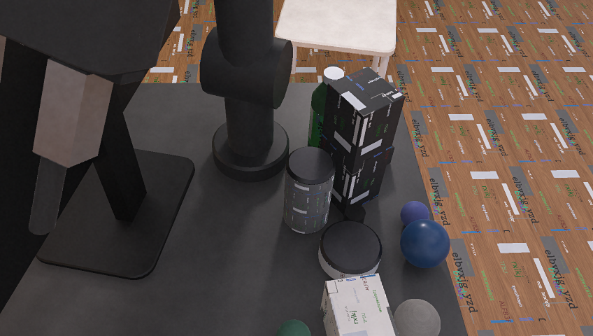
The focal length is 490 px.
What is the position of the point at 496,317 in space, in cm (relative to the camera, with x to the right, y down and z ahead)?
(64.5, 48.3, 159.2)

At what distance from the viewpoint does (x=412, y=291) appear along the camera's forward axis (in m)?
0.663

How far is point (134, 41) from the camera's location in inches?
8.87

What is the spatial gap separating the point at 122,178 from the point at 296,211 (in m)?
0.236

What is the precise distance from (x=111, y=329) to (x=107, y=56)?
0.492 meters

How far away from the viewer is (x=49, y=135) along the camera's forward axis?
24.5 cm

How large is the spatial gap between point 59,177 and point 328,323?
0.415 metres

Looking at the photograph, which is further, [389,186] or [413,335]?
[389,186]

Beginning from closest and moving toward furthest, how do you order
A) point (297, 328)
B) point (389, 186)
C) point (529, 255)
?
point (297, 328) → point (389, 186) → point (529, 255)

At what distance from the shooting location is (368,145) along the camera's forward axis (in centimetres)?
64.1

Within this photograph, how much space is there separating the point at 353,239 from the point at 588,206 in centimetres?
162.8

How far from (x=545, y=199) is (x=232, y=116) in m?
1.626

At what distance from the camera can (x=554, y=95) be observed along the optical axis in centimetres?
234.2

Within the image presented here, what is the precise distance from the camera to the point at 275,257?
0.689 metres

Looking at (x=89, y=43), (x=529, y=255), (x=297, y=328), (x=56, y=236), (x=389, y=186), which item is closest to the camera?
(x=89, y=43)

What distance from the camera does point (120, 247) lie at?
26.64 inches

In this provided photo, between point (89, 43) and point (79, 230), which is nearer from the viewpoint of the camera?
point (89, 43)

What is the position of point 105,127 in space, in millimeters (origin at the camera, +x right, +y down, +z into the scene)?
(-224, -48, 580)

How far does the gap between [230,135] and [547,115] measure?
6.431ft

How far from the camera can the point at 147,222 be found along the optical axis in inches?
27.78

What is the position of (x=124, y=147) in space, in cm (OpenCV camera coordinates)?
(-22.3, -2.7, 63.7)

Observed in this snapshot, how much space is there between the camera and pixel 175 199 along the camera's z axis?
0.734 metres
